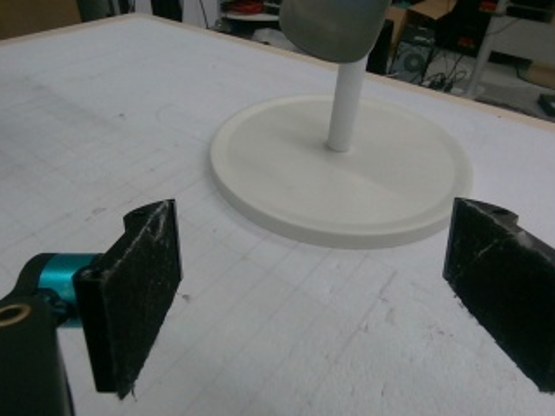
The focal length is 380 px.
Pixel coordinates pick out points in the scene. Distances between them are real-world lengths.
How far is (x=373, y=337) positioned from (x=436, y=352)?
3.0 cm

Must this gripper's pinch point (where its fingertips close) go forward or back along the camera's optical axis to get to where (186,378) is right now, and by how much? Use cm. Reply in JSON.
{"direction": "forward", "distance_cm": 5.7}

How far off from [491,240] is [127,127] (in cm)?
33.3

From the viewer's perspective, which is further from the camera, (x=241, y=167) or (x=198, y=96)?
(x=198, y=96)

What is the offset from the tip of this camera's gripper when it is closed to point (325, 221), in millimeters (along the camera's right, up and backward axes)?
(22, 0, -125)

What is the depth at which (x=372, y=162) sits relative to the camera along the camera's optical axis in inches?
11.44

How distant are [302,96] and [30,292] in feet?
1.128

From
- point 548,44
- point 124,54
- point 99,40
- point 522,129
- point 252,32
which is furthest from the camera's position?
point 252,32

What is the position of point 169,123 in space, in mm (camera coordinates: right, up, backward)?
(-103, 80, -355)

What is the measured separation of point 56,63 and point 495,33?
1.733 meters

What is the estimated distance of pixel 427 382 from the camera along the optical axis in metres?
0.172

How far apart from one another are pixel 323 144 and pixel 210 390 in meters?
0.206

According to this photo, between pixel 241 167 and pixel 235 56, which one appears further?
pixel 235 56

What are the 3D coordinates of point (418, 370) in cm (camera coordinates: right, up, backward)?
(6.6, -7.6, -17.6)

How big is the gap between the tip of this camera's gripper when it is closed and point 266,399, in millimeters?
92

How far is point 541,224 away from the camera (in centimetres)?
25.7

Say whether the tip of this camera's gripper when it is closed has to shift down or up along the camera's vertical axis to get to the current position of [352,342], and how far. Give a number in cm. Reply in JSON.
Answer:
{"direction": "down", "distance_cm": 5.8}

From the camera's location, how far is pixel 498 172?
11.93 inches

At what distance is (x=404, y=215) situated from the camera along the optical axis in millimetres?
243

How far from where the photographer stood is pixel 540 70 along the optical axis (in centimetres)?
204.1

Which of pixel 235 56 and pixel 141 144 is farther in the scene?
pixel 235 56

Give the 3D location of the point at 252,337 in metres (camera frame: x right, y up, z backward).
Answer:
(-0.013, -0.064, -0.186)

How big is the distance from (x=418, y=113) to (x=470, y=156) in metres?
0.083

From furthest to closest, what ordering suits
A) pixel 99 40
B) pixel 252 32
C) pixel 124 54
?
pixel 252 32
pixel 99 40
pixel 124 54

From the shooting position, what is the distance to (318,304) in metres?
0.202

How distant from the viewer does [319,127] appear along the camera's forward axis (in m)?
0.330

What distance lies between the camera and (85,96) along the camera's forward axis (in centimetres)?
39.8
